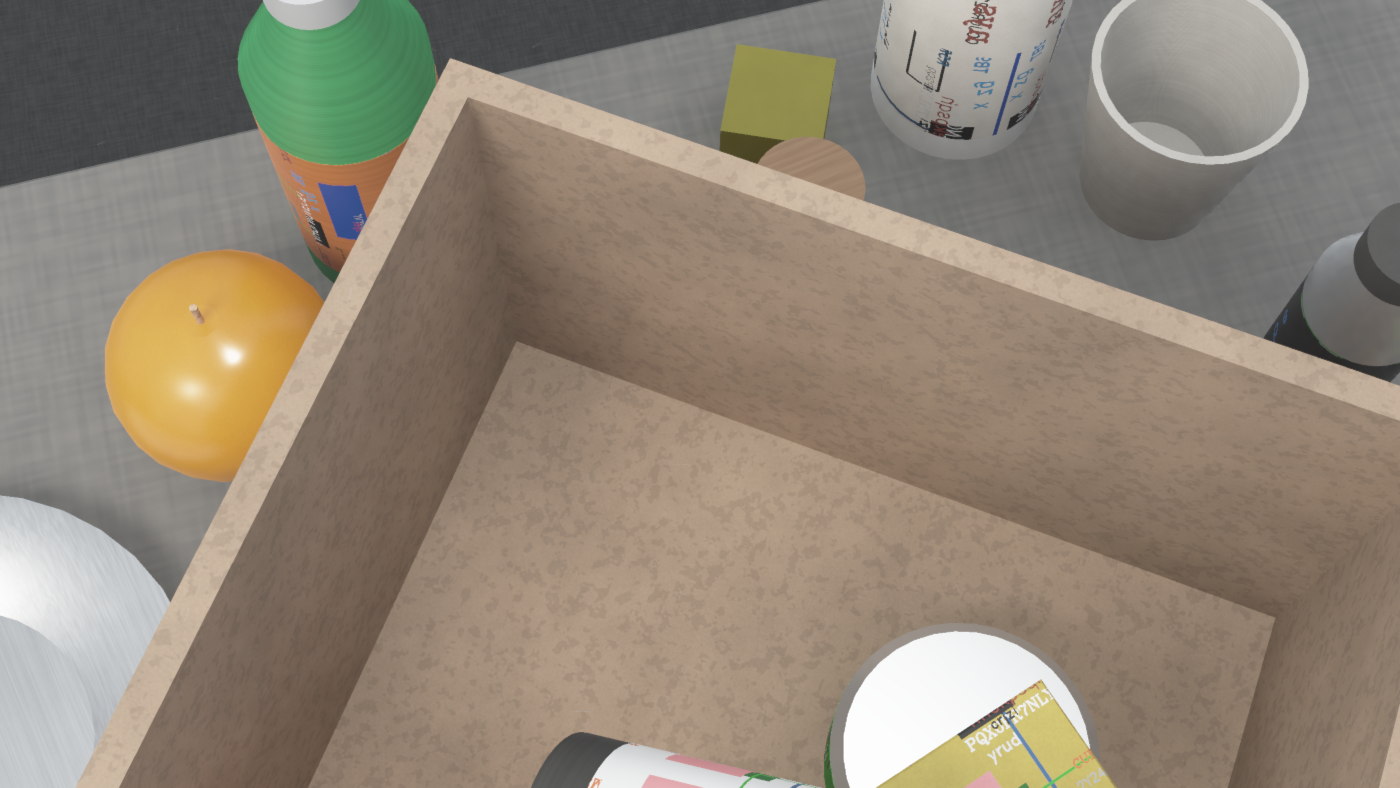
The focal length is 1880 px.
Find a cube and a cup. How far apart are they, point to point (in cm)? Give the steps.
Cube: at (774, 100), depth ≈ 67.5 cm
Cup: at (1184, 105), depth ≈ 69.8 cm
Gap across the image ≈ 15.3 cm
Depth gap = 69.8 - 67.5 = 2.3 cm
Distance = √(gap across the image² + depth gap²) = √(15.3² + 2.3²) = 15.5 cm
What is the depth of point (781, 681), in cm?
62.9
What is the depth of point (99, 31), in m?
1.728
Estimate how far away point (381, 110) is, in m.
0.578
